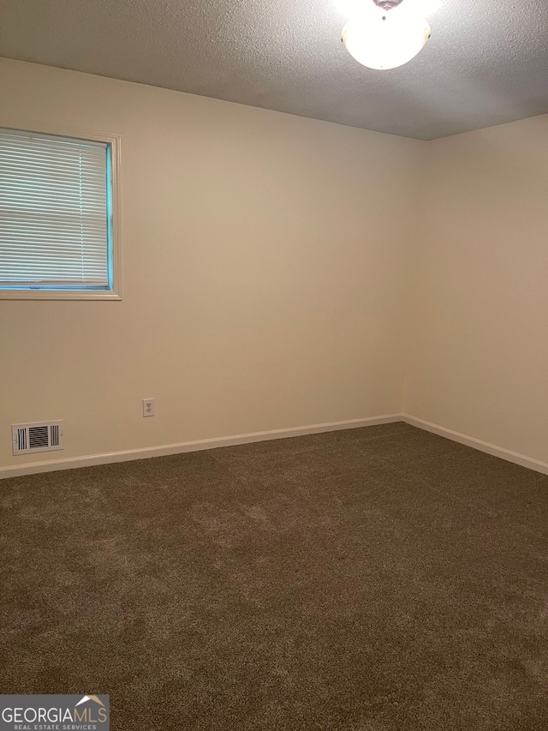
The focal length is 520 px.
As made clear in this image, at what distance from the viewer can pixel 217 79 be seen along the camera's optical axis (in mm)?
3230

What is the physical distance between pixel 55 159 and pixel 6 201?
0.39 meters

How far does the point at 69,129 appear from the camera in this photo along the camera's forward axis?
125 inches

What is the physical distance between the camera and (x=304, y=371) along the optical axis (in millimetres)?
4371

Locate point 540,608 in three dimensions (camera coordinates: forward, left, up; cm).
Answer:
(222, -113, -102)

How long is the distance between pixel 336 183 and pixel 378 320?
4.06 ft

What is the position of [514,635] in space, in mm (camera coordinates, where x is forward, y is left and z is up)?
(2039, -934, -1048)

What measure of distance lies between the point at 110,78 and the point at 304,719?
11.5ft

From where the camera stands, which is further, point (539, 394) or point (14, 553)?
point (539, 394)

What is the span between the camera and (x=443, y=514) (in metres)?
3.06

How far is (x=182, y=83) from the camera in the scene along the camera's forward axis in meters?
3.33

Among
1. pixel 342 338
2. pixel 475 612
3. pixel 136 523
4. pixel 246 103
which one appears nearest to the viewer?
pixel 475 612

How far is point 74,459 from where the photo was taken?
3.51 meters

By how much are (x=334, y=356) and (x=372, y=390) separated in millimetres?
564

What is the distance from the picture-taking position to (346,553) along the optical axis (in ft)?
8.48

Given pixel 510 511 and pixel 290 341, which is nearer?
pixel 510 511

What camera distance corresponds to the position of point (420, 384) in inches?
189

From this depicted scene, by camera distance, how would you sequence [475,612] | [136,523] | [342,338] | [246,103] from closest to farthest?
1. [475,612]
2. [136,523]
3. [246,103]
4. [342,338]

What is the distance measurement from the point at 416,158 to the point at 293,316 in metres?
1.83

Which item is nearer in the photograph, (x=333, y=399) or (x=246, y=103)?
(x=246, y=103)

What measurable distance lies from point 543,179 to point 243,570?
3.32m

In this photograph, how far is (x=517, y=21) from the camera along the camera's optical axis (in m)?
2.35

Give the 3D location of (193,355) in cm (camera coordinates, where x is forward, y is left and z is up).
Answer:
(385, 59, 8)
